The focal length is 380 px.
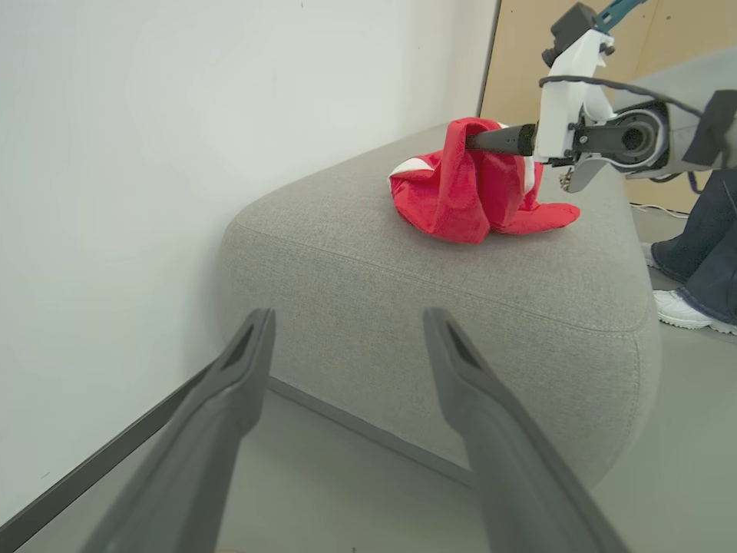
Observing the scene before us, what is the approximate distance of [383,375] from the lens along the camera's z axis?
432mm

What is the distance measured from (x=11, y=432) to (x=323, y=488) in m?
0.380

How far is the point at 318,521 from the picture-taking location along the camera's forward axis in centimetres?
49.4

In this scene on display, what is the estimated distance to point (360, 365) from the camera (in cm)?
44.1

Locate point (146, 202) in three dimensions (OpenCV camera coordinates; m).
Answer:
(-0.275, -0.091, 0.451)

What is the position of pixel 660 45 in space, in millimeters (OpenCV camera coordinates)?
(1195, -944, 1497)

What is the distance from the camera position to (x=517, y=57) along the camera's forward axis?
1579 millimetres

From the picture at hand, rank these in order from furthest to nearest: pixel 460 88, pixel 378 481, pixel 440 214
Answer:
pixel 460 88, pixel 378 481, pixel 440 214

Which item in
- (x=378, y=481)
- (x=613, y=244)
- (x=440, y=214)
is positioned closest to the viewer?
(x=440, y=214)

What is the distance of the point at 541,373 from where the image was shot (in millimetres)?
356

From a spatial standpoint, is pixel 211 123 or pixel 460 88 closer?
pixel 211 123

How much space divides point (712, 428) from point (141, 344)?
946 mm

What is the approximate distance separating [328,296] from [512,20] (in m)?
1.665

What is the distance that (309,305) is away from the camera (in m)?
0.447

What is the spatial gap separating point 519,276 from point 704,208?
2.915ft

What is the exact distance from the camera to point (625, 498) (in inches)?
21.54

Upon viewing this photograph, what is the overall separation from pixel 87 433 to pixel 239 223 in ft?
1.118

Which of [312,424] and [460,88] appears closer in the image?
[312,424]

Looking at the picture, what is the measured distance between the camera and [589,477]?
388 mm

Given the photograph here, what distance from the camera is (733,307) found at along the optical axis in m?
0.856

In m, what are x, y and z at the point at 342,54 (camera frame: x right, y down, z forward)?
(-0.049, -0.419, 0.698)

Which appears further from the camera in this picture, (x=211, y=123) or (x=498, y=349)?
(x=211, y=123)

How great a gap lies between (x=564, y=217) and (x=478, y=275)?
0.403 ft
